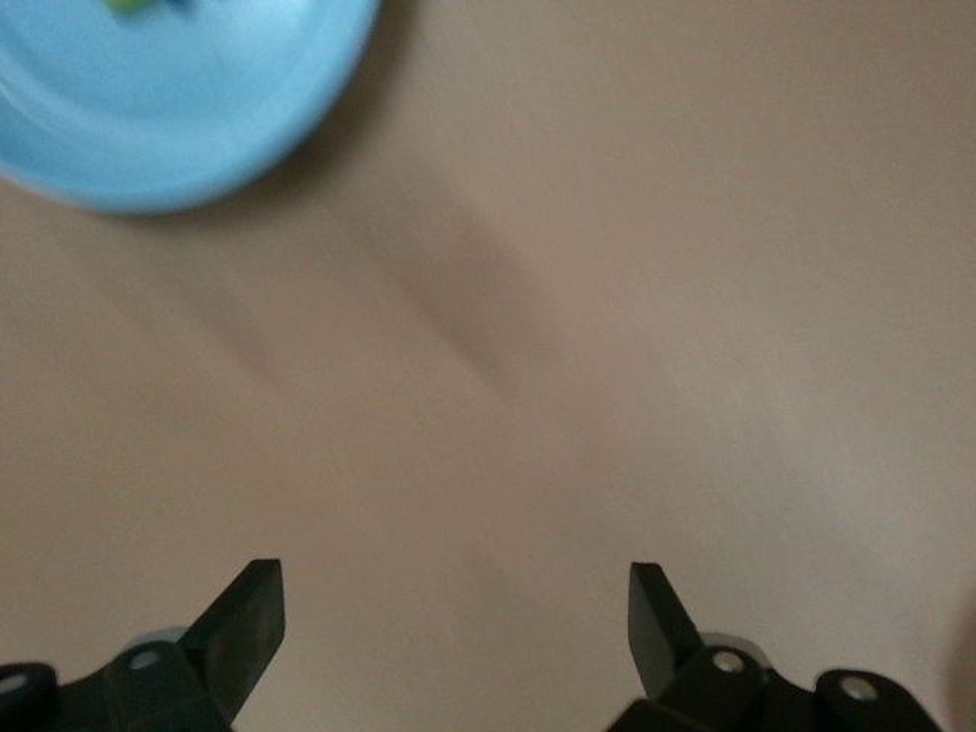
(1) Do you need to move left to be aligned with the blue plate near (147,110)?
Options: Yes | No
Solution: Yes
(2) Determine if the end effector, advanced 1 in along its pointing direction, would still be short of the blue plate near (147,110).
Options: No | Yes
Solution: Yes
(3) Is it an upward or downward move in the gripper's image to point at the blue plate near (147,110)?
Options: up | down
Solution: up
